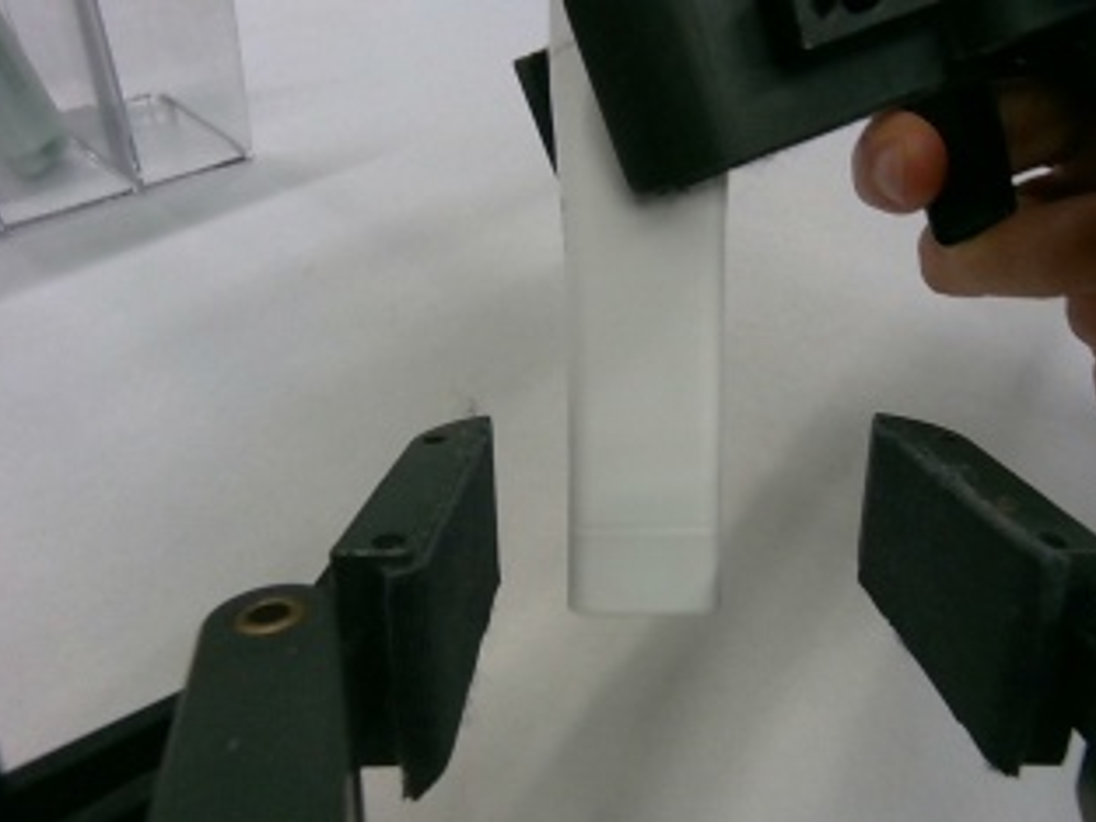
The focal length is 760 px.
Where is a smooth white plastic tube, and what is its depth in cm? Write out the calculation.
Pixel: (642, 243)
Edges: (567, 308), (718, 302)
Span in the image = √((718 - 567)² + (308 - 302)²) = 151 px
Actual span ≈ 2.0 cm
Depth = focal length × actual span / span in the image = 760 × 2.0 / 151 = 10.1 cm
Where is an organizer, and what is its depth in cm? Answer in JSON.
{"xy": [61, 103], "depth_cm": 21.1}
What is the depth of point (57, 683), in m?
0.14
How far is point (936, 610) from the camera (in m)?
0.09
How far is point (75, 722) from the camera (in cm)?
13.5
